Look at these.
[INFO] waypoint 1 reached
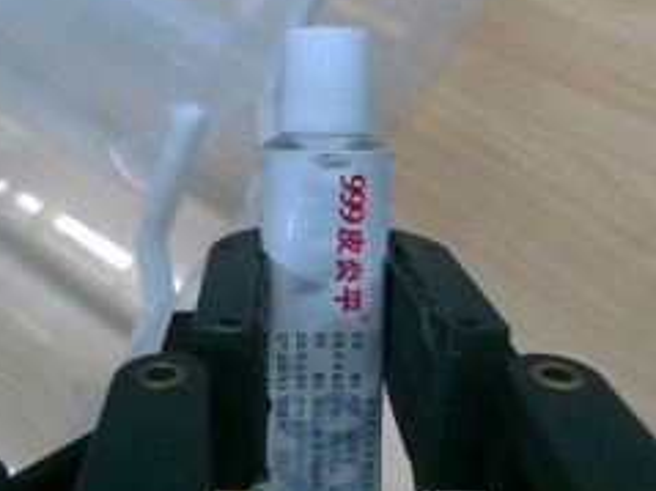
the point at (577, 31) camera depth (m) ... 0.342
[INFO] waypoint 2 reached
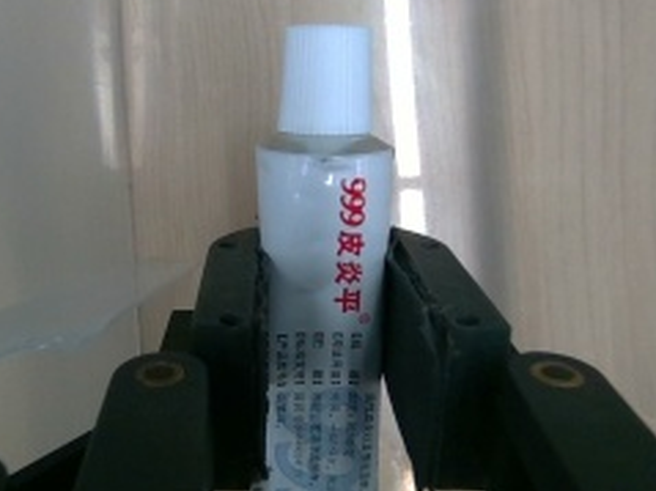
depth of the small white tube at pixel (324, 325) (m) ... 0.093
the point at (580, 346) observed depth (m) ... 0.163
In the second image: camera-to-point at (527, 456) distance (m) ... 0.066
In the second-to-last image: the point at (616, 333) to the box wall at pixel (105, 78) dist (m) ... 0.283
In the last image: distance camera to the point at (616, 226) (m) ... 0.162
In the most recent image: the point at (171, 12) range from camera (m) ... 0.148
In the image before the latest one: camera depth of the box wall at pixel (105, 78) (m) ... 0.317
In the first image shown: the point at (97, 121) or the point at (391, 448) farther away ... point at (97, 121)
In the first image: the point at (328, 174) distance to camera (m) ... 0.089
